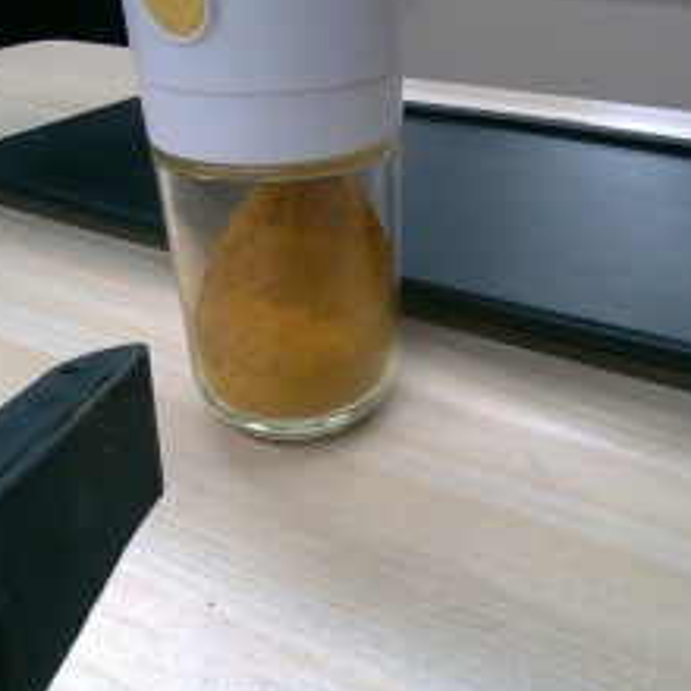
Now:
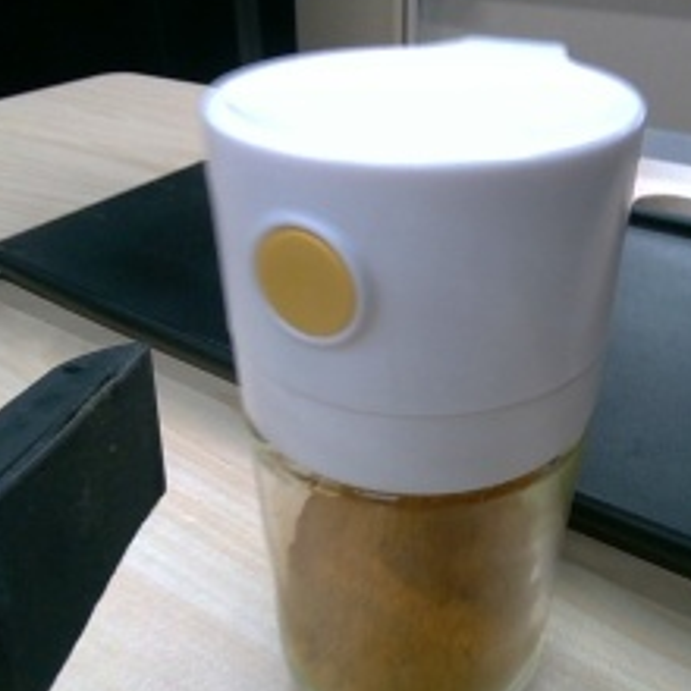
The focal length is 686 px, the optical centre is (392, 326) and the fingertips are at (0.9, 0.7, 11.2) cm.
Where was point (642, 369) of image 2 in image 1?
[505, 219]
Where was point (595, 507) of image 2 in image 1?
[446, 293]
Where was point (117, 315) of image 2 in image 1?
[54, 199]
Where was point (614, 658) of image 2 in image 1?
[457, 392]
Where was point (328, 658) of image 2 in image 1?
[226, 356]
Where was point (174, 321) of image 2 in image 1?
[108, 200]
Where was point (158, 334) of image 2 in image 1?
[92, 210]
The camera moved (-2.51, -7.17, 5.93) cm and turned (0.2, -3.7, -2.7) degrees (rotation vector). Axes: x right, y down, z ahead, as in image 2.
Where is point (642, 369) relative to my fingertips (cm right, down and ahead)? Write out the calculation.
In image 1: (505, 219)
Lens distortion: small
With the camera's turn undone = (505, 219) rotated by (-0.2, 3.7, 2.7) degrees = (556, 227)
Shift in y = 227 - 369 = -142 px
Pixels from centre = 227 - 326 = -99 px
Depth = (focal length · move down - pixels from centre · move ahead) / shift = (686 · (-7.17) - (-99) · 5.93) / (-142) = (-4918.62 - (-587.07)) / (-142) = -4331.55 / (-142) = 30.5 cm
Right of the camera = (x - centre x) · depth / focal length = (642 - 392) · 30.5 / 686 = 11.1 cm
Down from the camera = (y - centre y) · depth / focal length = (369 - 326) · 30.5 / 686 = 1.9 cm
Offset = (right, down, depth) - fingertips = (11.1, 1.9, 30.5) - (0.9, 0.7, 11.2) = (10.2, 1.2, 19.3) cm
Is that point where the fingertips would close? no
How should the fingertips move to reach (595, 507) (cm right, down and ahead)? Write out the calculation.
In image 1: (446, 293)
Lens distortion: small
With the camera's turn undone = (446, 293) rotated by (-0.2, 3.7, 2.7) degrees = (492, 299)
Shift in y = 299 - 507 = -208 px
Pixels from centre = 299 - 326 = -27 px
Depth = (focal length · move down - pixels from centre · move ahead) / shift = (686 · (-7.17) - (-27) · 5.93) / (-208) = (-4918.62 - (-160.11)) / (-208) = -4758.51 / (-208) = 22.9 cm
Right of the camera = (x - centre x) · depth / focal length = (595 - 392) · 22.9 / 686 = 6.8 cm
Down from the camera = (y - centre y) · depth / focal length = (507 - 326) · 22.9 / 686 = 6.0 cm
Offset = (right, down, depth) - fingertips = (6.8, 6.0, 22.9) - (0.9, 0.7, 11.2) = (5.9, 5.3, 11.7) cm
Is that point where the fingertips would close? no
